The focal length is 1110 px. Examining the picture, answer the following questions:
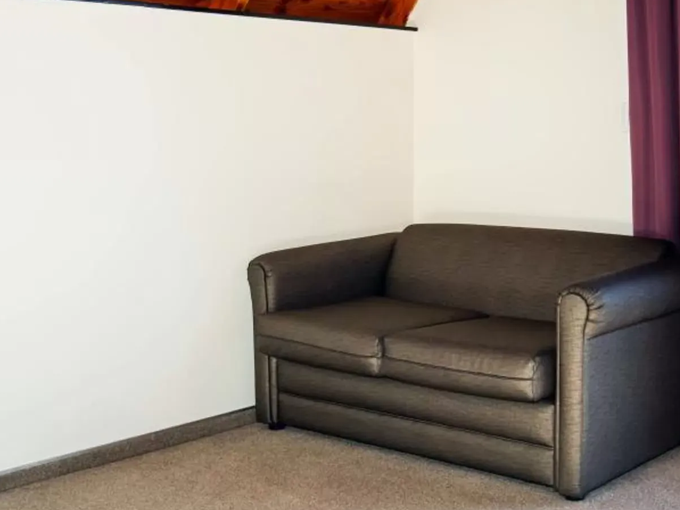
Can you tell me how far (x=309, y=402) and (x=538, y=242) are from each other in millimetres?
1092

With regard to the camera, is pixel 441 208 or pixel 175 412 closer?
pixel 175 412

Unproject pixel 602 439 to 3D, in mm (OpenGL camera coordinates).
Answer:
(857, -601, -3565)

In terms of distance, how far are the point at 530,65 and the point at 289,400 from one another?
1.75m

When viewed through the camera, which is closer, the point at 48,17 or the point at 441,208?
the point at 48,17

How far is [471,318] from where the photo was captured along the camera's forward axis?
14.1 ft

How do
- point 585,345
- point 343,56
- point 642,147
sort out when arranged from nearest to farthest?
point 585,345, point 642,147, point 343,56

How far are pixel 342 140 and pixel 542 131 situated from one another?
35.0 inches

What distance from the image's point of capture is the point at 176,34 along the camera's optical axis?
14.2ft

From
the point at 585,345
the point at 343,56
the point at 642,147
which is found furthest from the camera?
the point at 343,56

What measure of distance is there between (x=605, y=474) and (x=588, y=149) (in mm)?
1497

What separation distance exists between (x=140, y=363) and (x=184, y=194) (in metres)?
0.66

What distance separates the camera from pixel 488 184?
495 cm

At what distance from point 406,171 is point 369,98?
1.37ft

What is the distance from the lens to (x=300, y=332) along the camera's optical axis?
424cm

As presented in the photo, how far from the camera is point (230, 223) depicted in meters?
4.54

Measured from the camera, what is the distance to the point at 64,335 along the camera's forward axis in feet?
13.3

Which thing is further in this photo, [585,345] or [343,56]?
[343,56]

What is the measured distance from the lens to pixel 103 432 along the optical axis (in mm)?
4178

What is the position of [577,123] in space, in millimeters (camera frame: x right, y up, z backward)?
(996, 549, -4563)

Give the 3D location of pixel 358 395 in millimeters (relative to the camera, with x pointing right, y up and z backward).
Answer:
(74, -517, -4114)

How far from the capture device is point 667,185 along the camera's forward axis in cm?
412

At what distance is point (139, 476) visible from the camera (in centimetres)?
399
